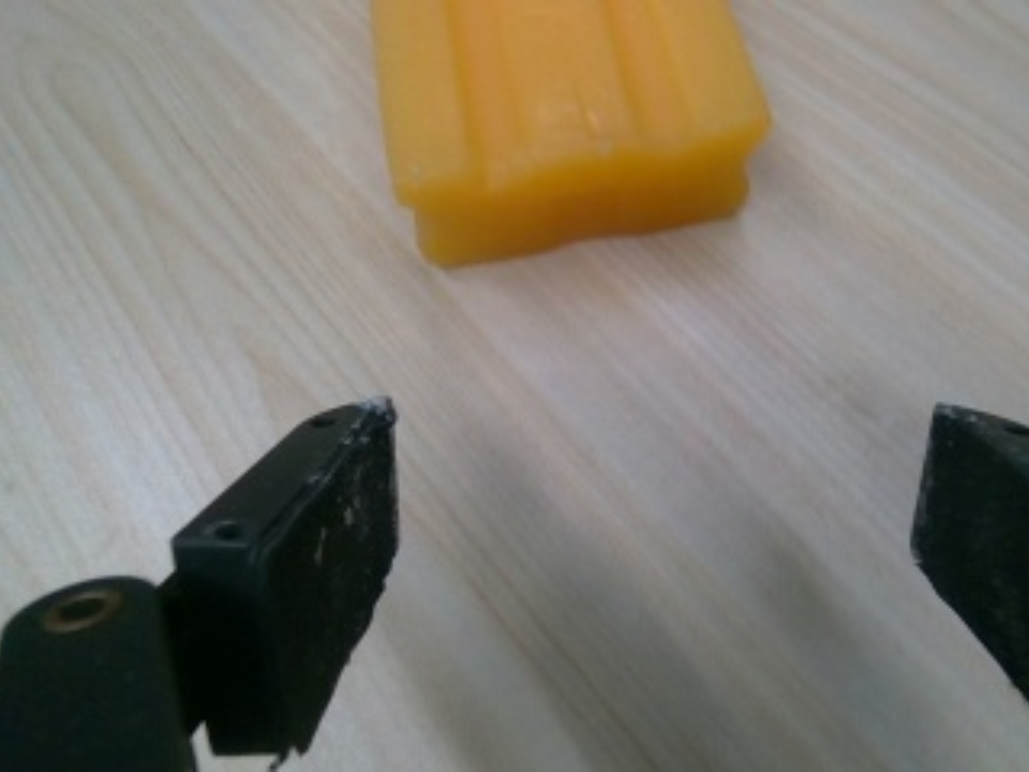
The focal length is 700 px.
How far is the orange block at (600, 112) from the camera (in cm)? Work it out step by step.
True size: about 7.2 cm
Opposite edges: (383, 137), (764, 94)
Size in pixels = sqrt((764 - 383)^2 + (137 - 94)^2) = 383 px
Depth = focal length * true size / size in pixels = 700 * 7.2 / 383 = 13.2 cm
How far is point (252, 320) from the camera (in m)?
0.15
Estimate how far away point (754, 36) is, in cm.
17.5
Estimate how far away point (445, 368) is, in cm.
14.7
